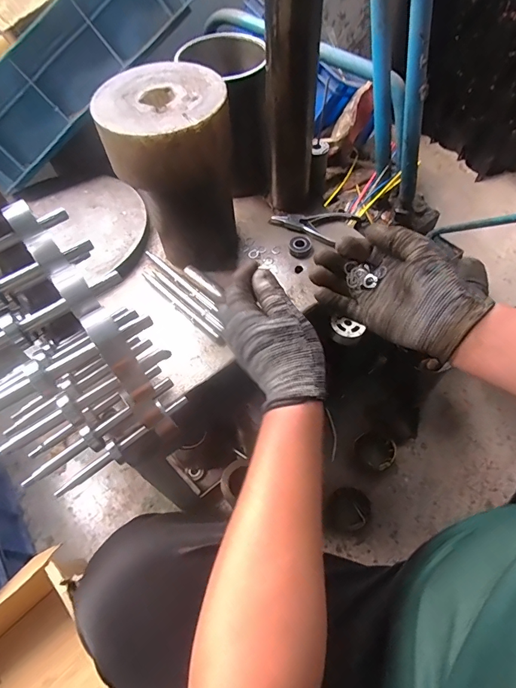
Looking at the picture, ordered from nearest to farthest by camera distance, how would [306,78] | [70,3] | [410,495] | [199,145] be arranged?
[199,145], [306,78], [70,3], [410,495]

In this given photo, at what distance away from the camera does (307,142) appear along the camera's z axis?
22.82 inches

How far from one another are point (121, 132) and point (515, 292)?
111.1cm

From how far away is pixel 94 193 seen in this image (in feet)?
2.165

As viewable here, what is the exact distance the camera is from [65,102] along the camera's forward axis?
62.4 centimetres

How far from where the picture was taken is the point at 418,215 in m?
0.766

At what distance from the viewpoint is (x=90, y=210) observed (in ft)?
2.099

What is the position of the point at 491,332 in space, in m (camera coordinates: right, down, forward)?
(0.206, -0.010, 0.356)

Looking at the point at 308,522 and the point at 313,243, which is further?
the point at 313,243

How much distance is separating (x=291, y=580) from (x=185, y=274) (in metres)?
0.410

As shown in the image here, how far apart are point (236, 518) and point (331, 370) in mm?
648

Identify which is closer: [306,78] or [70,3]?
[306,78]

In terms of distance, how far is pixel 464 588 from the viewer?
13.20 inches

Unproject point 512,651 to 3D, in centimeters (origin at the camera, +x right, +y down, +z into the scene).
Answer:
(16.2, 19.6, 25.7)

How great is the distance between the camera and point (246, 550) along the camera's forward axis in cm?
31.0

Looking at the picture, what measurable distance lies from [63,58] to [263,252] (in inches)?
16.23

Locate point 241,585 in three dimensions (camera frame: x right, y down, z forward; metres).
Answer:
(-0.012, 0.179, 0.298)

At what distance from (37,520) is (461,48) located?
168.7 cm

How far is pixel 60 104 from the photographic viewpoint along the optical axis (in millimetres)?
622

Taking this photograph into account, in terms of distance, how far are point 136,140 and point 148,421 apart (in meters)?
0.284

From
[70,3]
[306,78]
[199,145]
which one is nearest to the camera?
[199,145]

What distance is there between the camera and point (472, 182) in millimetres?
1298

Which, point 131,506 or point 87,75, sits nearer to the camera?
point 87,75
